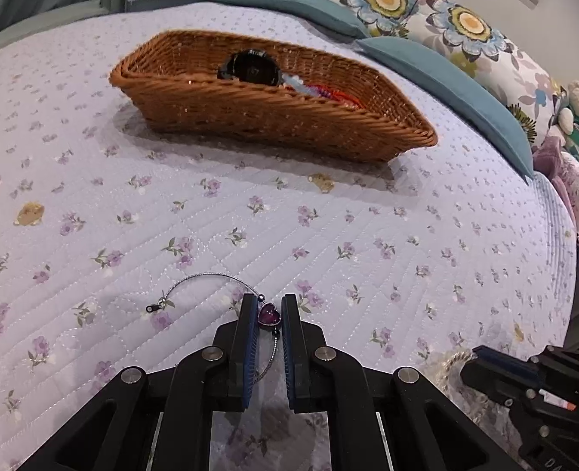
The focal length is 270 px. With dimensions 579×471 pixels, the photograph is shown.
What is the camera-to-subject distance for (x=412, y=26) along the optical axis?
65.9 centimetres

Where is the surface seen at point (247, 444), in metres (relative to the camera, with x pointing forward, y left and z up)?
(0.086, 0.016, -0.088)

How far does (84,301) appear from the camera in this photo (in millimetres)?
95

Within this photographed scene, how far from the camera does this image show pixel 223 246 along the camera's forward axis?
14.4 centimetres

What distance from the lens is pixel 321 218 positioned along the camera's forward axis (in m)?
0.19

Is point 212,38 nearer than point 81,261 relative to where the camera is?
No

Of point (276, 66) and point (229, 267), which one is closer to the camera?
point (229, 267)

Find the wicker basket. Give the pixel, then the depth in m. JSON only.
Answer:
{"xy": [277, 119], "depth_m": 0.188}

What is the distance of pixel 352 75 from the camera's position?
1.010 feet

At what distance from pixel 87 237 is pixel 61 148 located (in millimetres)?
100

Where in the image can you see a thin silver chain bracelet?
[269, 315]

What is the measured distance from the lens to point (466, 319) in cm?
16.7

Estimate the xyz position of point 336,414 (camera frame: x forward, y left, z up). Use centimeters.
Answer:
(5.7, -1.3, -4.6)

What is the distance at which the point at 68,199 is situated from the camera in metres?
0.12

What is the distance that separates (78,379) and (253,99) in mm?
186

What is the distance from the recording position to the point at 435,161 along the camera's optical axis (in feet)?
1.05

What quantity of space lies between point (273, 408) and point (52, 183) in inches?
7.46

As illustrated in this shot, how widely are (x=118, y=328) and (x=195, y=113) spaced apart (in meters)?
0.16

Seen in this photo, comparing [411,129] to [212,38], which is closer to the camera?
[411,129]

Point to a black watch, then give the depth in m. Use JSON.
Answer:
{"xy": [249, 65], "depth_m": 0.230}

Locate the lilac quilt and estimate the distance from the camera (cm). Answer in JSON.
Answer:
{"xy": [320, 218], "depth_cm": 18.5}
